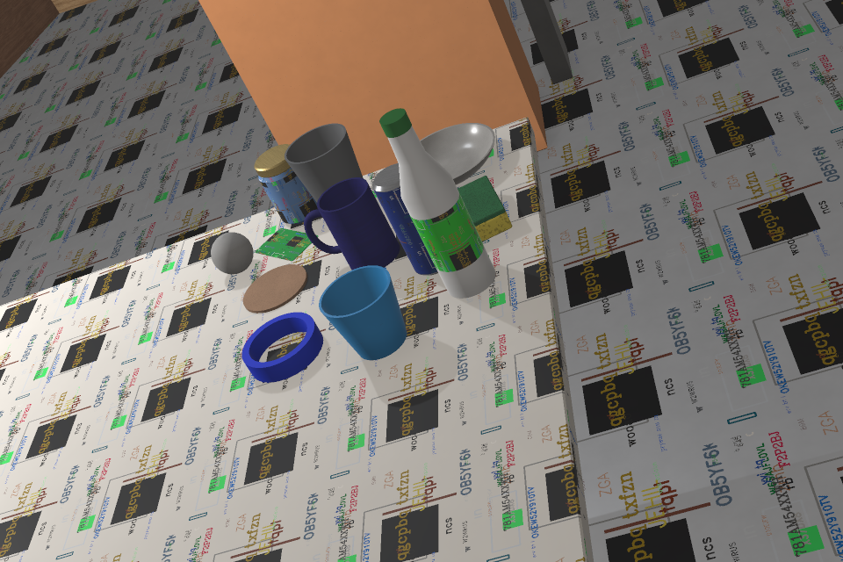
Query: Is the camera closer to the bottle at (x=438, y=212) than to the cup at (x=324, y=165)?
a) No b) Yes
Result: b
Query: The card at (x=285, y=244) to the jar at (x=284, y=186), how far?
a) 5 centimeters b) 8 centimeters
Result: b
Query: Which object has the greater depth, the point at (x=425, y=247) or the point at (x=299, y=154)?
a) the point at (x=425, y=247) b) the point at (x=299, y=154)
Result: b
Query: In this image, is the point at (x=484, y=262) over 260 centimeters away from the camera?
a) No b) Yes
Result: a
